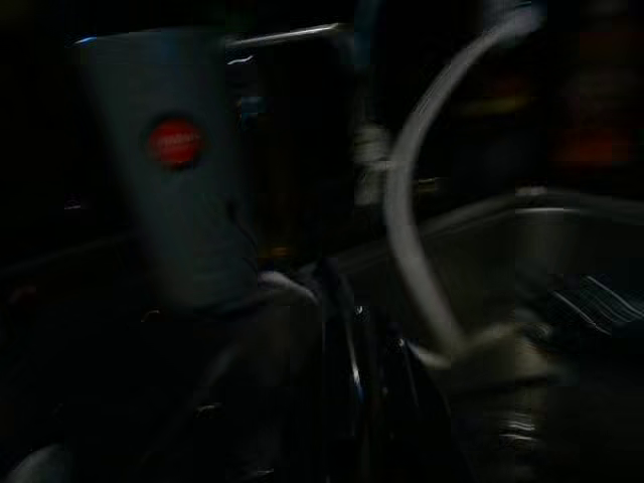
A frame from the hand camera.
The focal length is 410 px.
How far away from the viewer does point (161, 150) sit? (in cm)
Roughly 34.6 cm
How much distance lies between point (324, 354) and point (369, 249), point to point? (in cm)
Roughly 38.4 cm
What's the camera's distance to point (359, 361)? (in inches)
Roughly 3.5 in
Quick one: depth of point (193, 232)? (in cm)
Roughly 37.9 cm
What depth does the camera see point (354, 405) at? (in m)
Roughly 0.075 m
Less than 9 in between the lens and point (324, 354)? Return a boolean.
True
